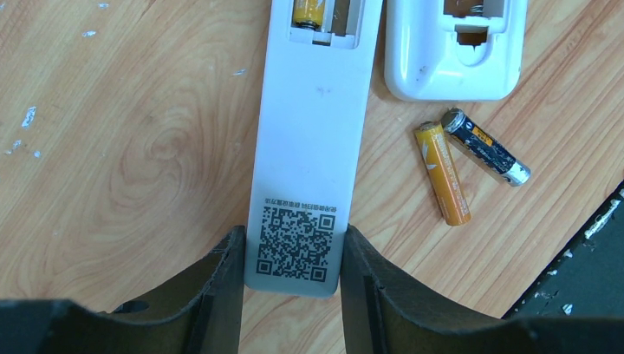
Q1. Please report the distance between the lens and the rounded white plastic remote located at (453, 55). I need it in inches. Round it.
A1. About 5 in from the camera.

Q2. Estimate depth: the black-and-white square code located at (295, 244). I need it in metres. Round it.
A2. Roughly 0.12 m from the viewpoint.

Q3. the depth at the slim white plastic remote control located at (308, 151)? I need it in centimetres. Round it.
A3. It's roughly 12 cm from the lens.

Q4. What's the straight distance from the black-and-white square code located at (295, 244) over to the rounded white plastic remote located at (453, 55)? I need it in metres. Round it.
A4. Roughly 0.08 m.

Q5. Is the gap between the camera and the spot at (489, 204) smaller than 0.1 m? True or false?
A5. false

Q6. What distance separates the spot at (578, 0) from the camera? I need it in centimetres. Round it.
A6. 16 cm, roughly.

